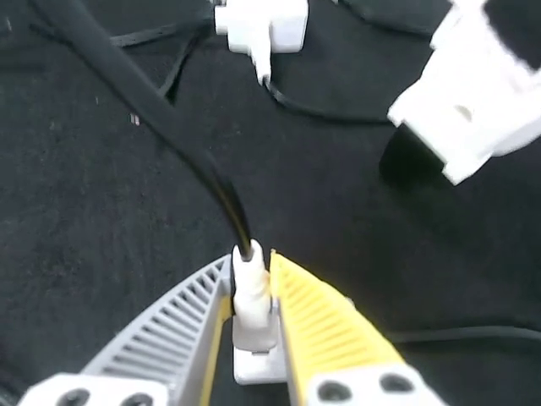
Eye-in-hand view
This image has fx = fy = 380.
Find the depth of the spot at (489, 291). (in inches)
7.4 inches
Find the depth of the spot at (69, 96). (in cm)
22.2 centimeters
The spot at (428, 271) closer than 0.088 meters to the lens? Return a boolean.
false
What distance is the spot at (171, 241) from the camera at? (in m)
0.185 meters
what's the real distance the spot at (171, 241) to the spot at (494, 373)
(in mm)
157 millimeters
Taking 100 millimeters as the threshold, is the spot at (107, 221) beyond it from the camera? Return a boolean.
true
